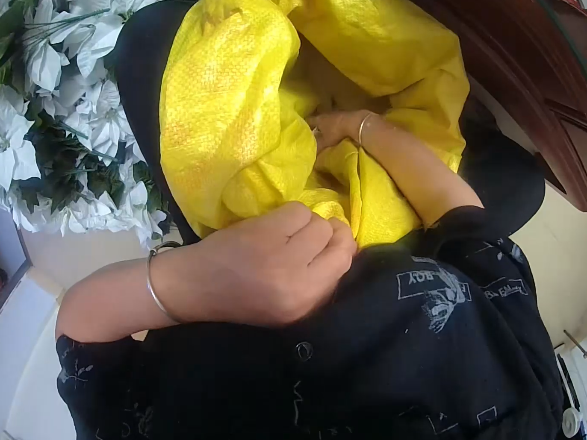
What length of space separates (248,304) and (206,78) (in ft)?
0.418

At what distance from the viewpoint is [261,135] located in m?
0.135

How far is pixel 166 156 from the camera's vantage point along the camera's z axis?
13.5 cm

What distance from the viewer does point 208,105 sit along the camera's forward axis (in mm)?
130

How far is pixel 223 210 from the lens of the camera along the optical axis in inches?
6.08

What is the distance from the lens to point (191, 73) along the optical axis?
0.392 feet

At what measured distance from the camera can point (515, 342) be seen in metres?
0.118

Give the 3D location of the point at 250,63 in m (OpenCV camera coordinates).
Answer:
(-0.026, -0.091, 0.133)

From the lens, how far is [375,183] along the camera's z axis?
0.290 meters

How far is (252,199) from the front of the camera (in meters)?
0.158

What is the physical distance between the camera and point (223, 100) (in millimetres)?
131

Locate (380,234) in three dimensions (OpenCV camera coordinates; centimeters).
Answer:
(8.2, 1.4, 23.7)

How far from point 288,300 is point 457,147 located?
1.155ft

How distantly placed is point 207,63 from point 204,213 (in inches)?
3.45

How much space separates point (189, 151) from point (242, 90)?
4.6 cm

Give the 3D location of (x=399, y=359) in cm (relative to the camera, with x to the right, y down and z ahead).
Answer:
(6.1, 8.1, 12.9)
